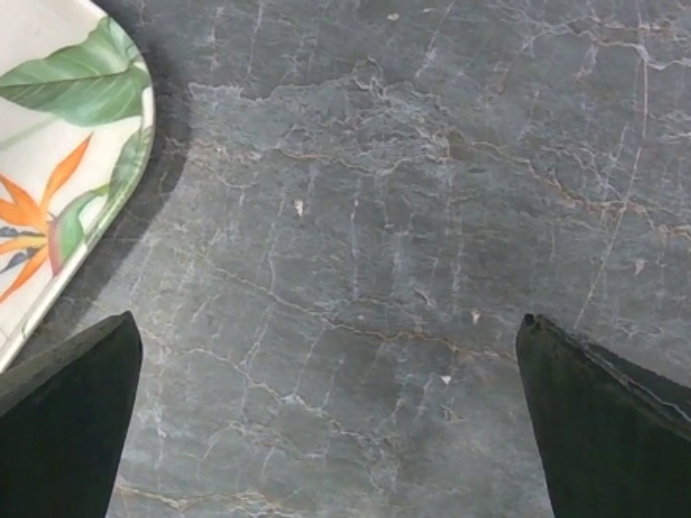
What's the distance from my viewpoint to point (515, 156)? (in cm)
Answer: 23 cm
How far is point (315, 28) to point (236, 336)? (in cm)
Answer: 11 cm
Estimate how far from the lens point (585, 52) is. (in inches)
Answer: 9 in
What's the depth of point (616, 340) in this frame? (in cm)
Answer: 23 cm
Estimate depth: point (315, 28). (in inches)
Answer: 9 in
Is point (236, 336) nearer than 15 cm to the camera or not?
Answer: Nope
